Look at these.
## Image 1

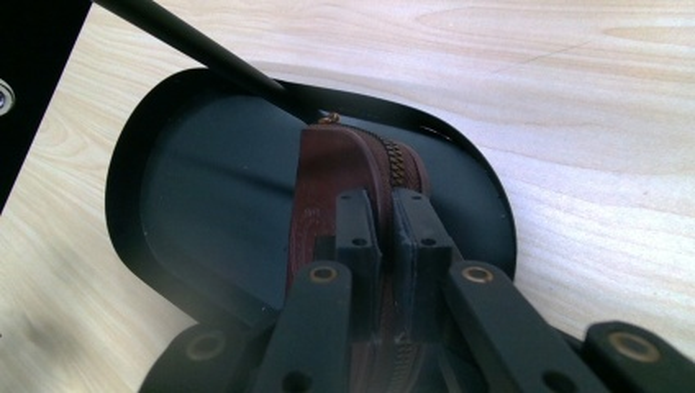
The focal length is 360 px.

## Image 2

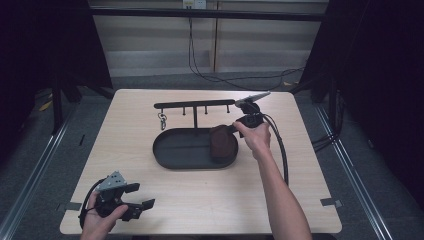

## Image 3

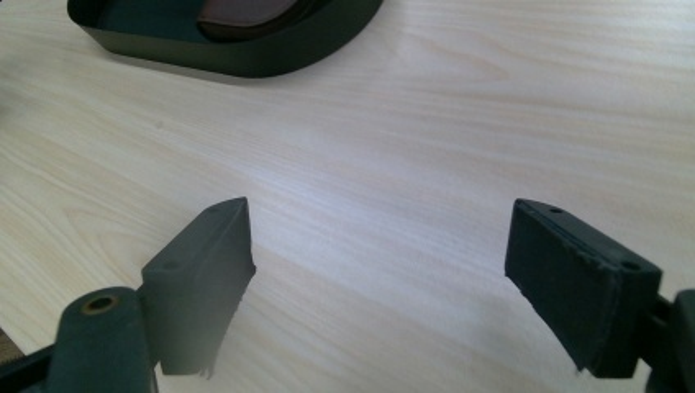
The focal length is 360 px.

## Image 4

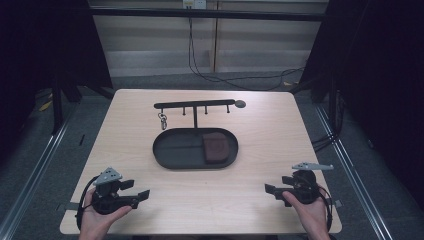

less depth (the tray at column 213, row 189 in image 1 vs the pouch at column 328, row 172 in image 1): pouch
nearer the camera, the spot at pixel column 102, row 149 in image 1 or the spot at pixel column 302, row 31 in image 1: spot at pixel column 302, row 31 in image 1
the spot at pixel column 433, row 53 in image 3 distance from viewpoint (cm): 20.3
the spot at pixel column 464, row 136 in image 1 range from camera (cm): 17.3
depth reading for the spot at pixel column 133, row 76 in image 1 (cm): 34.2
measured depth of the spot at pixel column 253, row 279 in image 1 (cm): 23.1
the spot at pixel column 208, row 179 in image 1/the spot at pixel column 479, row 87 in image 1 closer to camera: spot at pixel column 479, row 87 in image 1
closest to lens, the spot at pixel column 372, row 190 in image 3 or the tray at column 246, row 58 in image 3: spot at pixel column 372, row 190 in image 3
